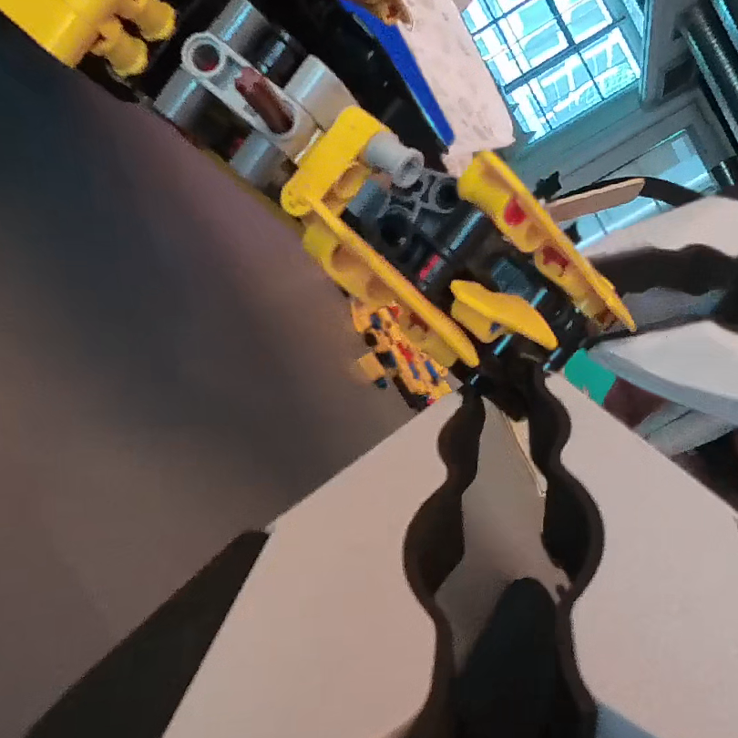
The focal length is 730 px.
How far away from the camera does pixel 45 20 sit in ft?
0.492

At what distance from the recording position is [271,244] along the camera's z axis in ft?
1.338

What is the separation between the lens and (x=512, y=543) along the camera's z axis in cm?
51.6

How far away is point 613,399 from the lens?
0.260m

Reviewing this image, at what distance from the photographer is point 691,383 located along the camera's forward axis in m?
0.161

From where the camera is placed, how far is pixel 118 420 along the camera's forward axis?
219 mm

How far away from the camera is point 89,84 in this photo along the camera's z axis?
12.62 inches

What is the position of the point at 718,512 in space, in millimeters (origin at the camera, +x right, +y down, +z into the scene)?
(47, 19, 89)

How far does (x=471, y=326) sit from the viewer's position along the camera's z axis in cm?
13.4

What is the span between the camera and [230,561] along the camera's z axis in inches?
3.65

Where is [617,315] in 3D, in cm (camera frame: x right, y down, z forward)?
(5.5, -1.1, 15.3)
